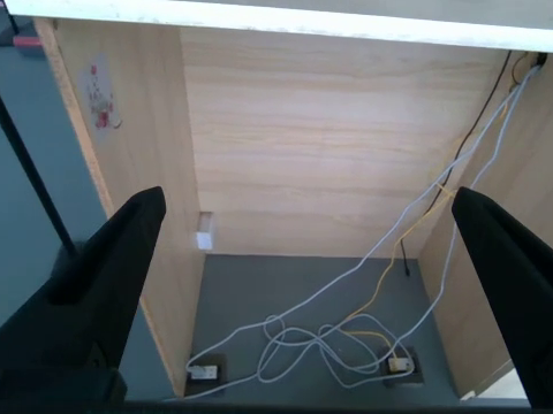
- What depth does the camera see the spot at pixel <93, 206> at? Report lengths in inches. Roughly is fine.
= 52
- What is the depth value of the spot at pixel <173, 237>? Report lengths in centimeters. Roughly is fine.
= 73
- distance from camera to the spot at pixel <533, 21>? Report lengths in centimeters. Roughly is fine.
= 29
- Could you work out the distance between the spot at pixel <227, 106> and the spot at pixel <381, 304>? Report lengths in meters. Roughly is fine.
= 0.69
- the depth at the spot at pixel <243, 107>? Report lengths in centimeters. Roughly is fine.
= 83
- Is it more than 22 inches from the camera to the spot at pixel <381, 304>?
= Yes.
